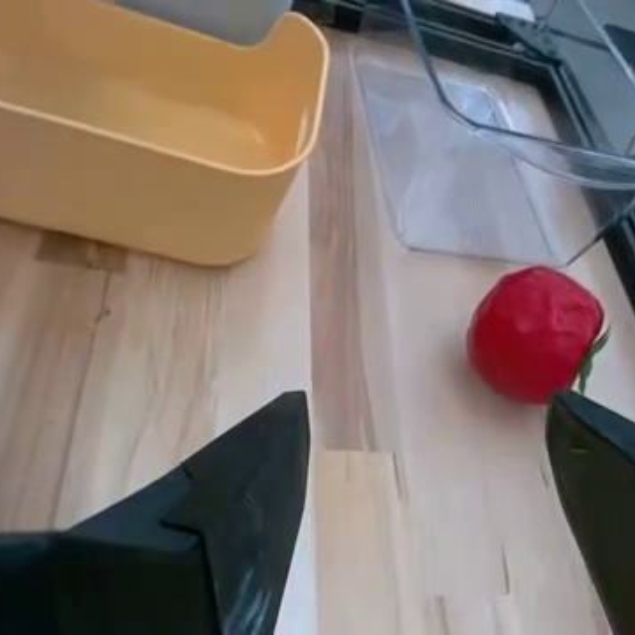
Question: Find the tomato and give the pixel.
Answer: <537, 332>

